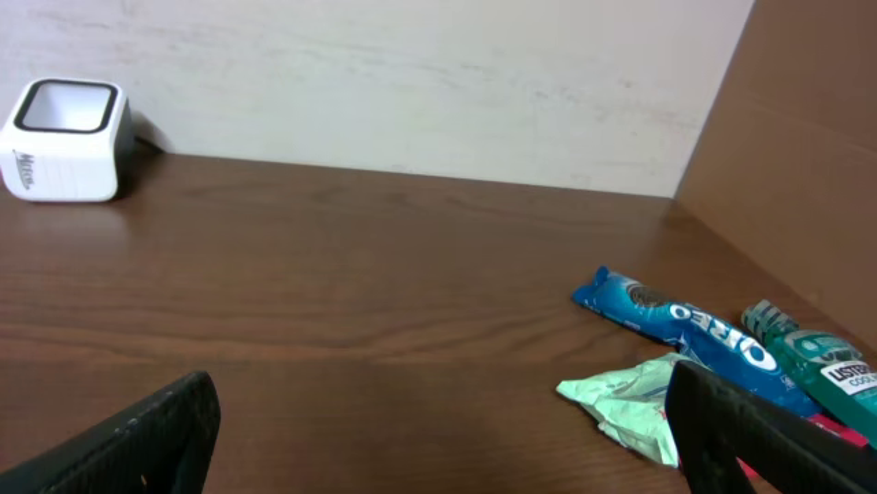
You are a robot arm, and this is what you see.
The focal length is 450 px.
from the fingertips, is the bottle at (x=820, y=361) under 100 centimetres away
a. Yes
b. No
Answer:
a
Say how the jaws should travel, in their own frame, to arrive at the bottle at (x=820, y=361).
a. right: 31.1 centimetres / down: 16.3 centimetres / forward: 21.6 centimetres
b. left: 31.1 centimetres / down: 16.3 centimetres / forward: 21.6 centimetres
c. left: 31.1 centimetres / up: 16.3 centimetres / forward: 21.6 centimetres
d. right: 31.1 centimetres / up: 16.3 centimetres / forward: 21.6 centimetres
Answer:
a
